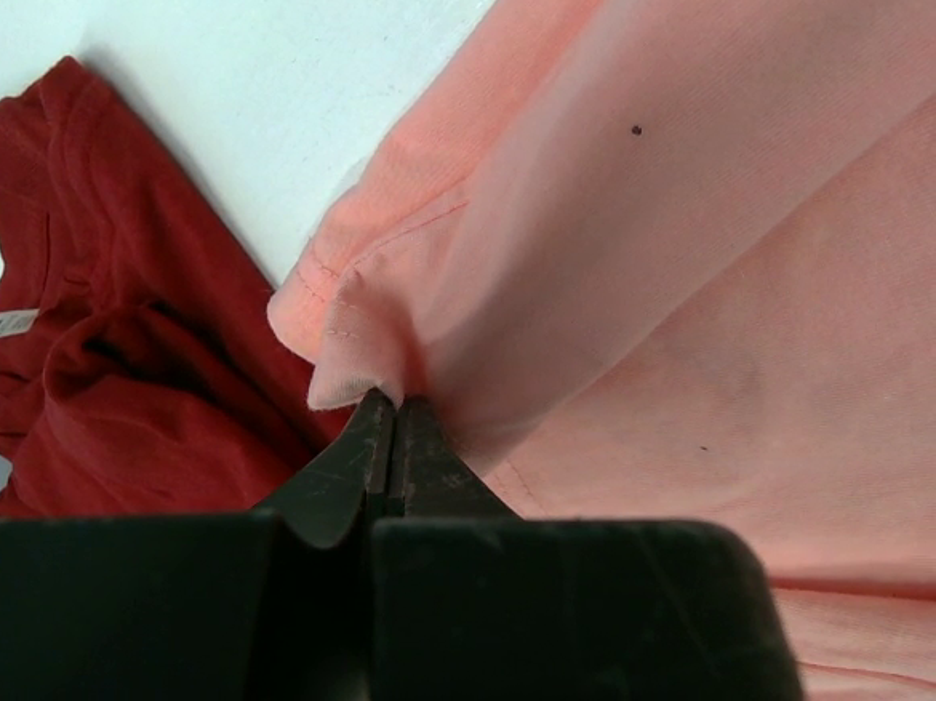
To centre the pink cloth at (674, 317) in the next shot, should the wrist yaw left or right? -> right
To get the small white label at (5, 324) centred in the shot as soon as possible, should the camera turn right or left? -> left
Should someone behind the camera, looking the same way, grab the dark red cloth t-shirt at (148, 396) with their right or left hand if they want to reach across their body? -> right
